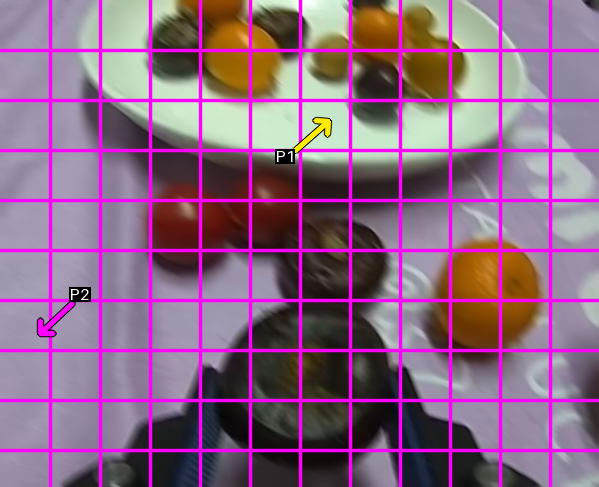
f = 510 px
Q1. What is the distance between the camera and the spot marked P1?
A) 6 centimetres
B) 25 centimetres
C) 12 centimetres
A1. B

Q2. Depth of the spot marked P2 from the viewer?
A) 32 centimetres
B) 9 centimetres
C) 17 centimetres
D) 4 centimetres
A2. C

